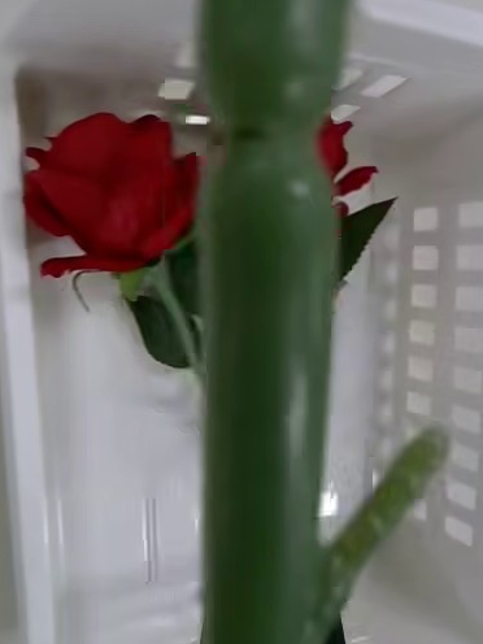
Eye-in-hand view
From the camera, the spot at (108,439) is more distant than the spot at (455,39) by 7.0 centimeters.
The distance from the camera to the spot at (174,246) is 23.9 centimeters.
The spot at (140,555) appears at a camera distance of 30.5 centimeters.
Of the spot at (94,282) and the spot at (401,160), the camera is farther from the spot at (401,160).
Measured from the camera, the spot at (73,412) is 28.3 centimeters away.
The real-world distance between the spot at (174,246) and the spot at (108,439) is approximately 12.2 centimeters.
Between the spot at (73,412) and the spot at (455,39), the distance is 26.1 centimeters.
